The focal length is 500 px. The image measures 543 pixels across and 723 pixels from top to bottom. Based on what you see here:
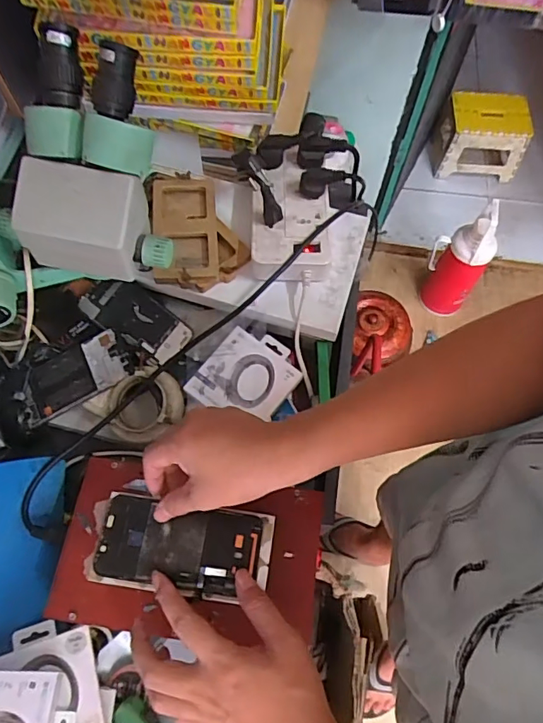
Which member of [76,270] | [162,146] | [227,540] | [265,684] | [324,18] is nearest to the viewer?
[265,684]

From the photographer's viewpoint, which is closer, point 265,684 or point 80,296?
point 265,684

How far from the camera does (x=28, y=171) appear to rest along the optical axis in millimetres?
483

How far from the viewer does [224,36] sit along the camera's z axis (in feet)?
2.091

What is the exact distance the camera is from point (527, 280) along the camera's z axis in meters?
1.698

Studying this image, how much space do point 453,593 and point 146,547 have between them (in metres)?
0.272

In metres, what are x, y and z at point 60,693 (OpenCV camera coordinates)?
(-0.198, 0.312, 0.471)

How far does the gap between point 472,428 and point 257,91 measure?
0.541 metres

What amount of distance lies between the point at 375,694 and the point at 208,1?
1368 mm

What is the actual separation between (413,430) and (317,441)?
78 millimetres

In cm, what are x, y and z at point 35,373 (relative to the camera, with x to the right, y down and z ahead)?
(-29.6, 1.5, 62.8)

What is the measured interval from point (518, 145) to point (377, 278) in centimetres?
68.7

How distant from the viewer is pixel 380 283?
173.4cm

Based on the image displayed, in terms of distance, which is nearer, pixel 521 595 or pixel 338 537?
pixel 521 595

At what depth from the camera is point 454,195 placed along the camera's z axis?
194.9 centimetres

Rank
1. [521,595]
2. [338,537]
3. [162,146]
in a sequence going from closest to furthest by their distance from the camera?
[521,595] < [162,146] < [338,537]

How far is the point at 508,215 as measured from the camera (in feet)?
6.040

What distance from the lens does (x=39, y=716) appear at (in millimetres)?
445

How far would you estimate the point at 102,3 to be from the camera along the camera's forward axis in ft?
2.044

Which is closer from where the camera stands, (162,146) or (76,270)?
(76,270)

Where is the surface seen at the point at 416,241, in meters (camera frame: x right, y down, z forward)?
(0.531, -0.438, 1.835)

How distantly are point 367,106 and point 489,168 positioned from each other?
82.3cm

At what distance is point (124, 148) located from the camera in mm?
470
